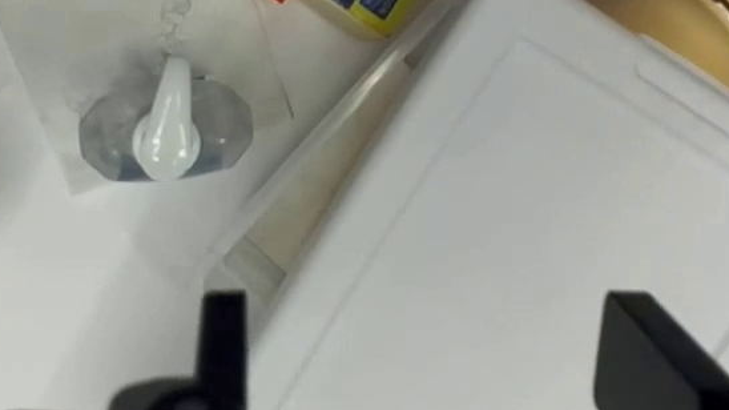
Where along the depth axis is pixel (470, 31), counting from the camera?
[A] 24 cm
[B] 14 cm
[C] 8 cm
[D] 40 cm
D
depth of the pump bottle at (169, 135)
[A] 64 cm
[B] 34 cm
B
what is distance of pixel (448, 95) to the camera
[A] 41 cm
[B] 27 cm
A
At what distance from the camera does pixel (256, 76) appear?
[A] 73 cm
[B] 51 cm
B
What distance is pixel (79, 27) from the camera at?
[A] 26 cm
[B] 91 cm
[C] 170 cm
[D] 49 cm
D
Need the closer of pixel (178, 206) and pixel (542, 107) to the camera.
[A] pixel (542, 107)
[B] pixel (178, 206)
A
distance camera pixel (286, 43)
[A] 237 cm
[B] 51 cm
[C] 508 cm
[D] 110 cm
B
